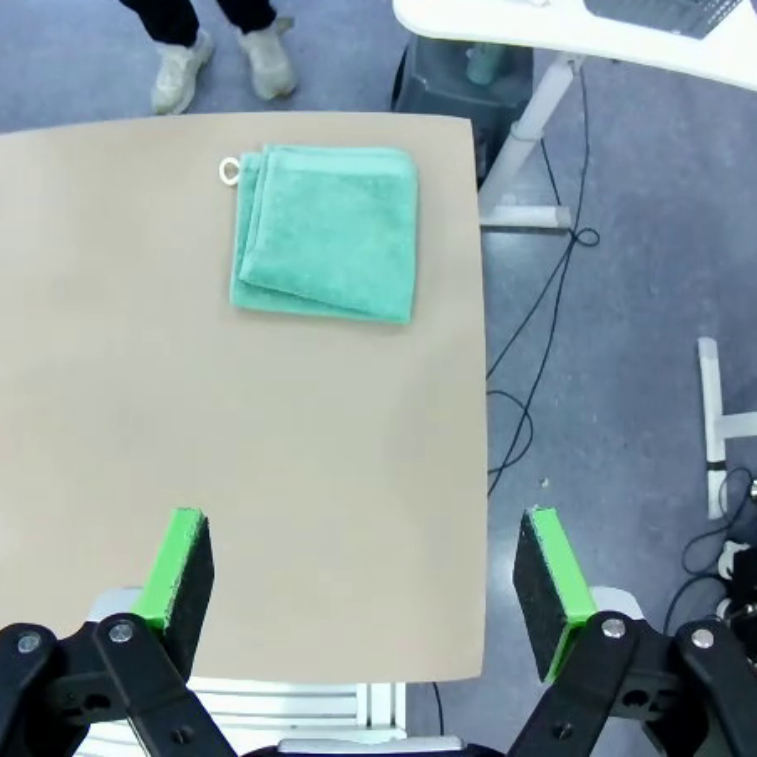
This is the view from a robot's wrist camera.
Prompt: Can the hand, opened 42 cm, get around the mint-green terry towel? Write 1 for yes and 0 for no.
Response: 1

